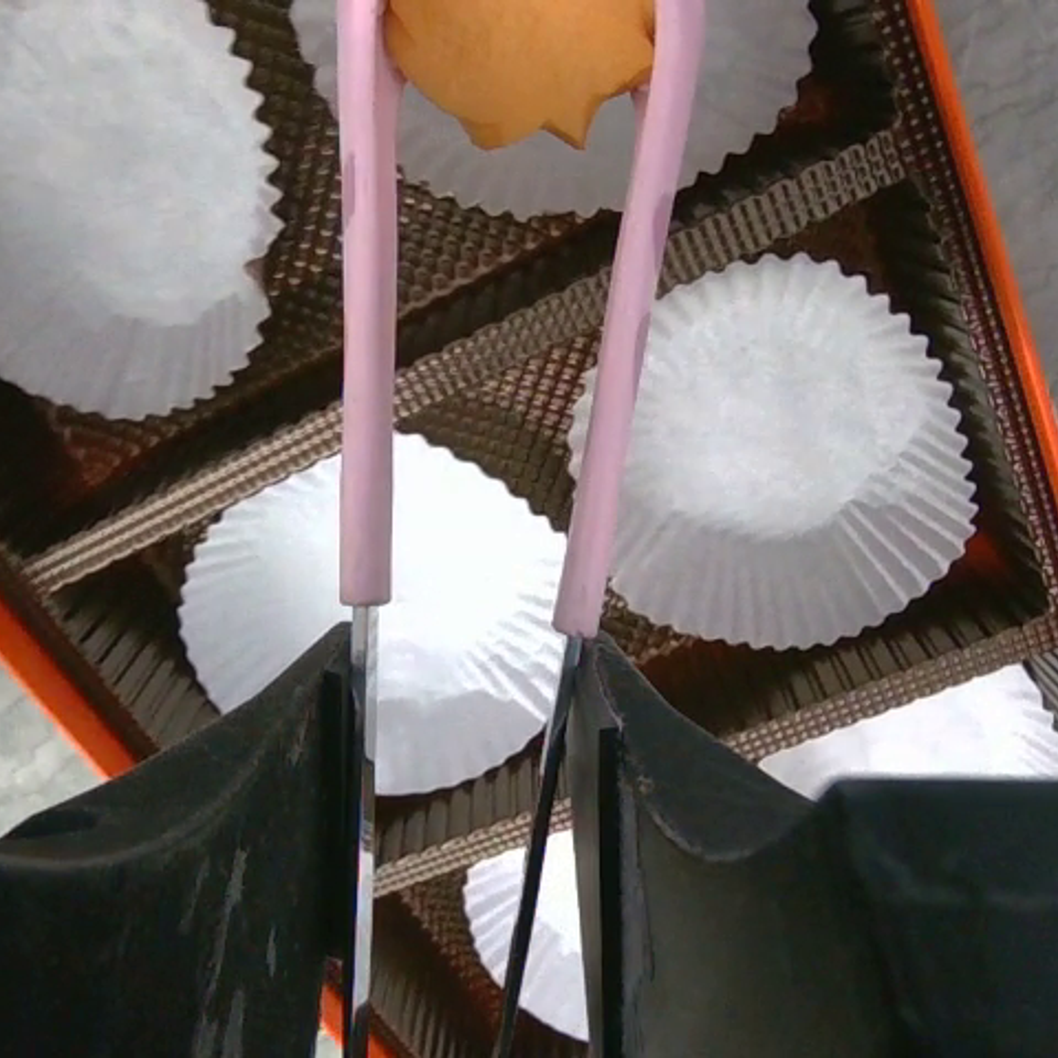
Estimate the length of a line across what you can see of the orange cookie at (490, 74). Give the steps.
Real size ≈ 3.3 cm
Edges: (402, 74), (649, 74)
Apparent size = 649 - 402 = 247 px
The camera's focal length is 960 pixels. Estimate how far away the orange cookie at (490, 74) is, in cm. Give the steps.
Distance = focal length · real size / apparent size = 960 · 3.3 / 247 = 12.8 cm
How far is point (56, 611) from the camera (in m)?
0.199
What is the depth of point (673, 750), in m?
0.092
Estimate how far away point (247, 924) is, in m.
0.079
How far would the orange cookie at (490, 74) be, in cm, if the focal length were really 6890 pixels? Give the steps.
Distance = focal length · real size / apparent size = 6890 · 3.3 / 247 = 92.1 cm
